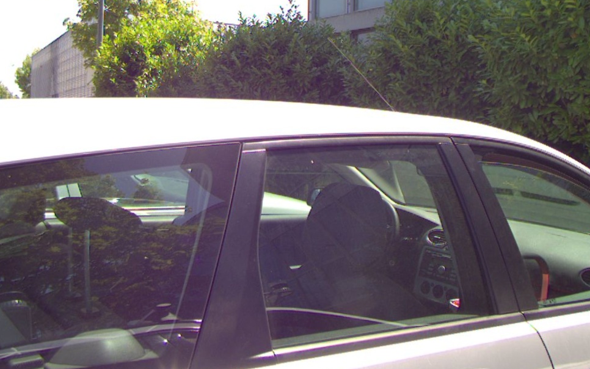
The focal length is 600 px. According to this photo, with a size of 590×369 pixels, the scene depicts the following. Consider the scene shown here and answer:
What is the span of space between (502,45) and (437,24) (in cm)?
144

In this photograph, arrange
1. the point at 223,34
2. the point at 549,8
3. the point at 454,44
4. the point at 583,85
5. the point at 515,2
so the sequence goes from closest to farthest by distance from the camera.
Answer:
the point at 583,85
the point at 549,8
the point at 515,2
the point at 454,44
the point at 223,34

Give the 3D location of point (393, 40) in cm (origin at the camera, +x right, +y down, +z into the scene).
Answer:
(118, -169, 739)

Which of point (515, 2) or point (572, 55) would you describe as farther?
point (515, 2)

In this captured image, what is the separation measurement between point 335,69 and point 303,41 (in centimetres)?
89

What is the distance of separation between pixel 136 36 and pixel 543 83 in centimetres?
911

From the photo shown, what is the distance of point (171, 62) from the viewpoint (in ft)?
37.8

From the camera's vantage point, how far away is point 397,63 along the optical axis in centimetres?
779

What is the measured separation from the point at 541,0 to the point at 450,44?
1.61m

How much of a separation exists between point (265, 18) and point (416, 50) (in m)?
2.96

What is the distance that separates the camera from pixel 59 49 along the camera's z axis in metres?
53.5

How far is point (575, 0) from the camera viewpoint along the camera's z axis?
17.5 feet

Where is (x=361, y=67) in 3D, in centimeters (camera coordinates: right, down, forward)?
(90, -154, 829)

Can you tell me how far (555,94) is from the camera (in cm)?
572

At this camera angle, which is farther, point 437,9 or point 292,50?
point 292,50

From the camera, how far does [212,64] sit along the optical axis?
9.66m

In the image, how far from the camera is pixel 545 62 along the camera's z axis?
5.48m

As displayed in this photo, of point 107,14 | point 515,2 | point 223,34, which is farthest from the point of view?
point 107,14

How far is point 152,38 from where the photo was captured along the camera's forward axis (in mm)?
12407

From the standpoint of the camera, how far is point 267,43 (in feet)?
28.8

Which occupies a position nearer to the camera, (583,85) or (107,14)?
(583,85)

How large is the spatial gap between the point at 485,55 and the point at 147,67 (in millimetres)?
7937

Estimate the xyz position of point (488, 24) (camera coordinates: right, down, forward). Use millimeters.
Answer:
(1948, -1567, 6250)
